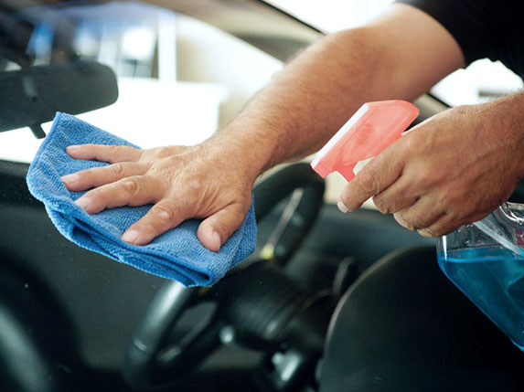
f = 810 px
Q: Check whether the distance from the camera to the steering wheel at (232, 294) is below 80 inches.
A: yes
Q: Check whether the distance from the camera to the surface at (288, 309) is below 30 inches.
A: no
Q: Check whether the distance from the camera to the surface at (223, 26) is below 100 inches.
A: yes
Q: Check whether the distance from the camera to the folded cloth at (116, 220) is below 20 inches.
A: no
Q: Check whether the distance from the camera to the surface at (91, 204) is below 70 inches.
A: yes
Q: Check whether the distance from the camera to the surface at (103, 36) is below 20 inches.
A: no
